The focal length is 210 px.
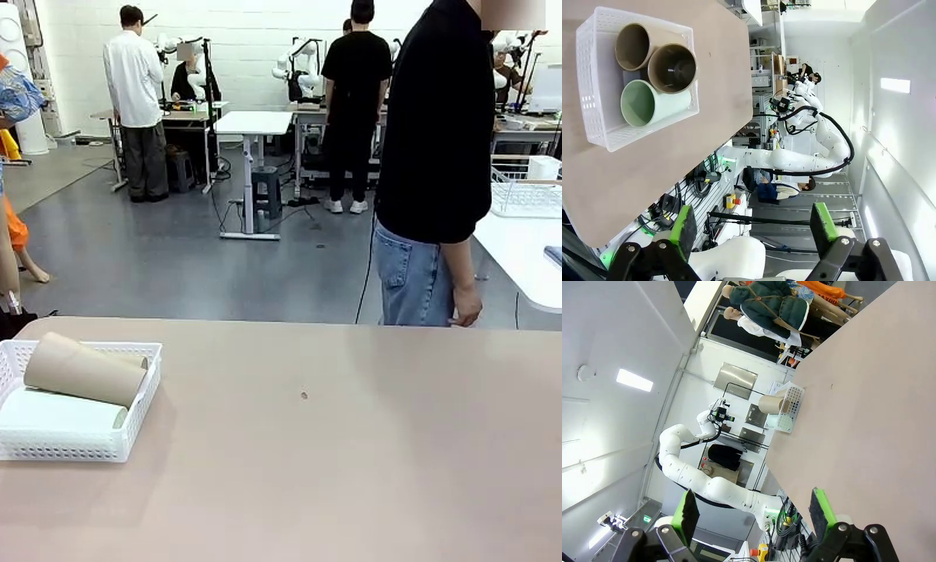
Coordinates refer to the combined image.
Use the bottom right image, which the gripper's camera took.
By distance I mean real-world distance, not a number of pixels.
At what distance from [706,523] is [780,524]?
3.621 metres

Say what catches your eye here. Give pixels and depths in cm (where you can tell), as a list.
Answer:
- white basket (790, 410): 83.8 cm
- tan cup (770, 404)
- tan table (866, 416): 37.1 cm

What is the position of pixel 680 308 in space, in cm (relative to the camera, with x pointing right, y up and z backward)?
(-109.0, 190.7, -282.6)

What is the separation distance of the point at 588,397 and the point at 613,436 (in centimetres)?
89.7

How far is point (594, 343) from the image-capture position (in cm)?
146.4

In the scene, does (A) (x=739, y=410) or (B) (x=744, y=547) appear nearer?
(B) (x=744, y=547)

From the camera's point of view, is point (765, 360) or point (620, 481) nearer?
point (620, 481)

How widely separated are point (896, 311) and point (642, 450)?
4062 mm

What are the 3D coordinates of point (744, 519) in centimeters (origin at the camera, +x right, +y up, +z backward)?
(-10.9, -177.9, -403.5)

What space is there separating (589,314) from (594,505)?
2440 mm

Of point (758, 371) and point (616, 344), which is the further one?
point (758, 371)

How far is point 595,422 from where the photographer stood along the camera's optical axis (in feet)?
6.354

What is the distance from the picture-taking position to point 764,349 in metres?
4.321

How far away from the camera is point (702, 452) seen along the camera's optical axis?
4264 millimetres

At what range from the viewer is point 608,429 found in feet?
7.467

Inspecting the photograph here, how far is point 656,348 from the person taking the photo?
2740 millimetres

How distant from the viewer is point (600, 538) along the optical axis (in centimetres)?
233.7

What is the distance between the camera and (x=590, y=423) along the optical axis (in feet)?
6.025
